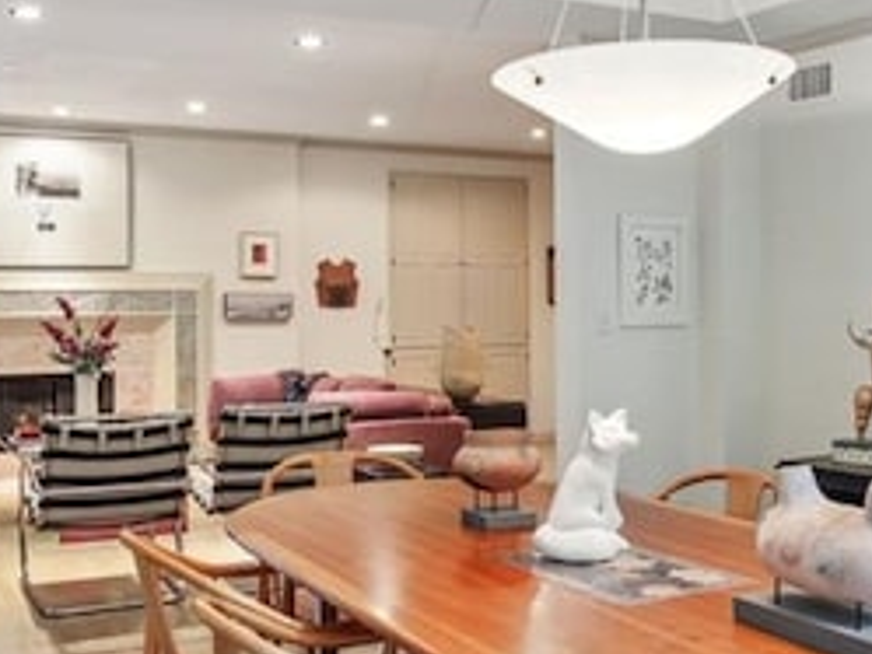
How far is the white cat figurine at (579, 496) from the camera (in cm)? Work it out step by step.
Edges: (592, 410), (575, 564)
Real size ~ 31.9 cm
Apparent size = sqrt((592 - 575)**2 + (564 - 410)**2) = 155 px
Focal length ~ 1160 px
Distance = focal length * real size / apparent size = 1160 * 31.9 / 155 = 238.7 cm
